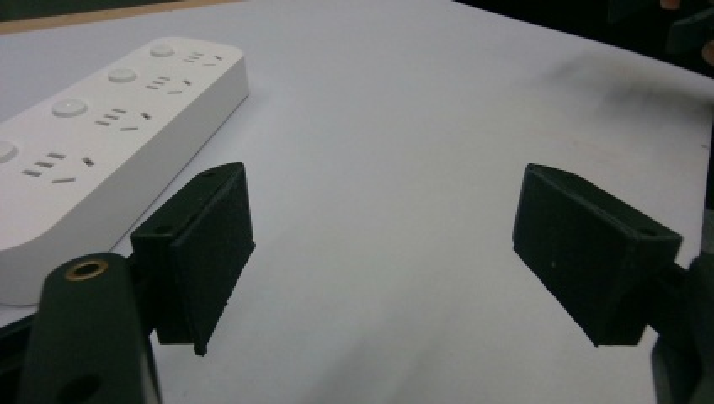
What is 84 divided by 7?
It is 12.
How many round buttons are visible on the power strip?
Four buttons
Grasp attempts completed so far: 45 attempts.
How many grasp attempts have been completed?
45 grasp attempts have been completed.
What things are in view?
A power strip, a white table and black gripper jaws.
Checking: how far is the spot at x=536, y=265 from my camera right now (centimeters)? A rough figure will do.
10 centimeters
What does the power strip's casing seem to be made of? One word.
Plastic
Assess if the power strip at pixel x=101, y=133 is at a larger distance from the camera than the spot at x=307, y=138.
no
